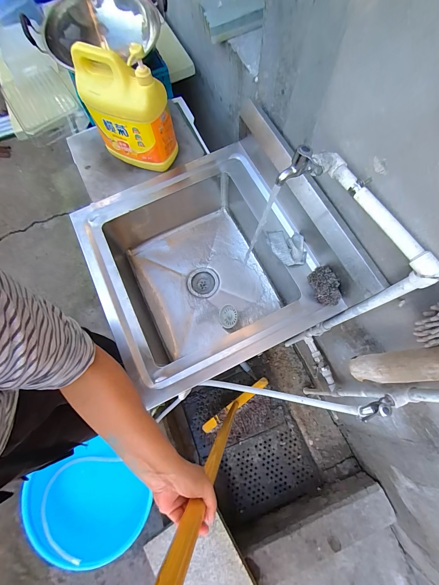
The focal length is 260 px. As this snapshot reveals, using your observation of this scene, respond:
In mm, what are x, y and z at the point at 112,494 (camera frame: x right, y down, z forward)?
(-465, 884, 1136)

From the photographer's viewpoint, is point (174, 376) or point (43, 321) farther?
point (174, 376)

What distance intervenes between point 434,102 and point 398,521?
1.39 metres

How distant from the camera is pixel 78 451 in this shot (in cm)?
119.1

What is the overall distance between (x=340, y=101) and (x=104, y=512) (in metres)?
1.59

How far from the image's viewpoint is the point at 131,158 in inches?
29.78

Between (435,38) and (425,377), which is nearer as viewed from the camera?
(435,38)

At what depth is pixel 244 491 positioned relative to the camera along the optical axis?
121.9cm

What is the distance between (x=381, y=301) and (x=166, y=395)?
51.9cm

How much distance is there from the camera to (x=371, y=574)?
1.08 meters

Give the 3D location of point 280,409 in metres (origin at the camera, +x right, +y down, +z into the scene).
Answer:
(0.305, 0.585, 1.302)

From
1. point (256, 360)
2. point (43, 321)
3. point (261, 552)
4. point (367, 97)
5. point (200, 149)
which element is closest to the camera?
point (43, 321)

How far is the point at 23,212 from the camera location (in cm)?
161.9

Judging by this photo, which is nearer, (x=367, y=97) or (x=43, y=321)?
(x=43, y=321)

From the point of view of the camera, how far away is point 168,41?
779 mm

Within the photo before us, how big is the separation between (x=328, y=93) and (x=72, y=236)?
1479mm

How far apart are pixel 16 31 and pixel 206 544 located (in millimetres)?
1892

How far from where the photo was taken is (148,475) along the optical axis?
0.36 meters

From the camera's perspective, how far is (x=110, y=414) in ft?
1.19

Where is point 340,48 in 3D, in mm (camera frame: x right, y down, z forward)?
(205, -414, 441)

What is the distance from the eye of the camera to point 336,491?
112.1 centimetres

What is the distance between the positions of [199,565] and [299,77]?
1.54 m

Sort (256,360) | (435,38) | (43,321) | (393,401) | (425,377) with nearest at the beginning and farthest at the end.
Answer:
(43,321), (435,38), (425,377), (393,401), (256,360)
